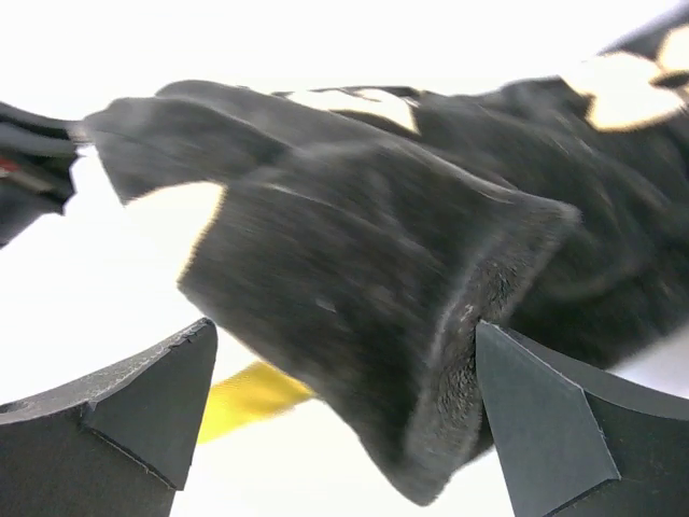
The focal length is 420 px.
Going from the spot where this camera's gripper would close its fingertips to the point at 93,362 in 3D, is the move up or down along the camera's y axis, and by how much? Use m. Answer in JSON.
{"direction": "down", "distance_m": 0.090}

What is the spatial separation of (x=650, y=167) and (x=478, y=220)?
0.14 m

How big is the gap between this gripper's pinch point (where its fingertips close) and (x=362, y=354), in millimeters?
23

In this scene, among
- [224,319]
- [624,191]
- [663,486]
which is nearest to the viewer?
[663,486]

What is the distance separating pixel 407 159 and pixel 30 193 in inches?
12.64

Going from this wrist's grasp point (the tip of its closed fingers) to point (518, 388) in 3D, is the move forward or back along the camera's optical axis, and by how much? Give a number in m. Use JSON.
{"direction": "back", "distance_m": 0.039}

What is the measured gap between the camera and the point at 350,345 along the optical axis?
0.16m

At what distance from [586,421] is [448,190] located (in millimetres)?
108

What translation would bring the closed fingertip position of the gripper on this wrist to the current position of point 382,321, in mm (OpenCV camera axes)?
(16, 0, 16)

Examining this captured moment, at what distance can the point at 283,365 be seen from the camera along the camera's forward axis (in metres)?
0.16

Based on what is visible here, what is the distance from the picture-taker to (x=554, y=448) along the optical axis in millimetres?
90

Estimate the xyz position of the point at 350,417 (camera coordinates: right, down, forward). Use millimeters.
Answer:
(1, 62, 168)

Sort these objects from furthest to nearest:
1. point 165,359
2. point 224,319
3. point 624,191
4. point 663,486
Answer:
point 624,191
point 224,319
point 165,359
point 663,486

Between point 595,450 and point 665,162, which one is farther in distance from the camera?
point 665,162

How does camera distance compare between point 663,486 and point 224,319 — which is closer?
point 663,486

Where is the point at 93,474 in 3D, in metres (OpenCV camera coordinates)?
(-0.046, 0.039, 0.077)

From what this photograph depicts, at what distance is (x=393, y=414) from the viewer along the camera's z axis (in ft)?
0.56

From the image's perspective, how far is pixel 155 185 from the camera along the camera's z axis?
178 mm

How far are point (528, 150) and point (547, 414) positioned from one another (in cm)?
16.7

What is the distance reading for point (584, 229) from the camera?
225mm

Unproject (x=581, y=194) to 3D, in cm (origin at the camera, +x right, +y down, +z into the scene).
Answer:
(12.5, -3.5, 22.4)

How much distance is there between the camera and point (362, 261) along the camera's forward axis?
0.16 m

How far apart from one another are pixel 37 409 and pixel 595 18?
738 mm

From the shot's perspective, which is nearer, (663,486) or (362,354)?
(663,486)

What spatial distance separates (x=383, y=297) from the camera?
164 mm

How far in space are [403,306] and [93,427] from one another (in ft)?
0.37

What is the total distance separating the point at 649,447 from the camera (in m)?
0.06
